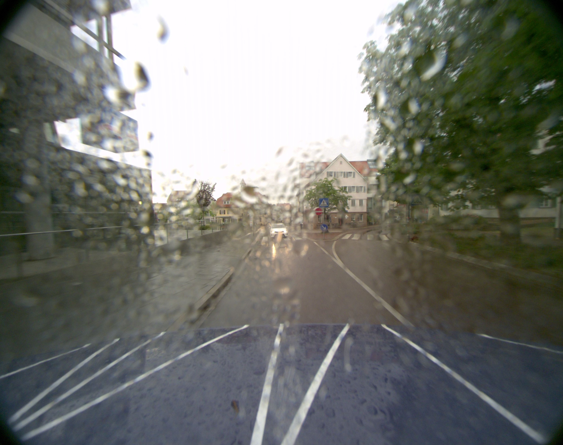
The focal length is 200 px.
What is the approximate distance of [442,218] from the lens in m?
24.6

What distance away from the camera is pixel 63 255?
6955 mm

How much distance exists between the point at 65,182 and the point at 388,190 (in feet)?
84.6

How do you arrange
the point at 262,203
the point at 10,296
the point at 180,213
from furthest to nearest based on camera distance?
the point at 180,213 → the point at 262,203 → the point at 10,296

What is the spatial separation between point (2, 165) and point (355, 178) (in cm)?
3830

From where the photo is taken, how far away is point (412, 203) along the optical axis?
12483mm

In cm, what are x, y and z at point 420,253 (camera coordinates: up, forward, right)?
(-137, 935, 652)

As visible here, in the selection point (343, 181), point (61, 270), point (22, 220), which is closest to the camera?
point (61, 270)

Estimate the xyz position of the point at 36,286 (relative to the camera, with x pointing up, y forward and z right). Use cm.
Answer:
(-129, 411, -512)

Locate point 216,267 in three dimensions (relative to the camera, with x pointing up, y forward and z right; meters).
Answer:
(-1.55, 7.23, -2.44)

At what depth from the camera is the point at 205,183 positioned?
21950mm

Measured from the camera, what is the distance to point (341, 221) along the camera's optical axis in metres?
39.0

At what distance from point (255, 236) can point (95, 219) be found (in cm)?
1627

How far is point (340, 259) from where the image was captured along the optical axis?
26.5 feet

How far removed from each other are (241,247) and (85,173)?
846 centimetres

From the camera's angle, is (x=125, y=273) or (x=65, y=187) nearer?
(x=125, y=273)

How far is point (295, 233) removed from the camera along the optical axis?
26.2m

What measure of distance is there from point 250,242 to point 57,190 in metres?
11.0

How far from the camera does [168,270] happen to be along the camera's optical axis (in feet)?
21.3

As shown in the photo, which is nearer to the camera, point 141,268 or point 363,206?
point 141,268

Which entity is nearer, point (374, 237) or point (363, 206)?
point (374, 237)

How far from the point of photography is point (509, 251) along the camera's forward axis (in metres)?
7.07

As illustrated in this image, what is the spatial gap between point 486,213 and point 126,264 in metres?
30.1
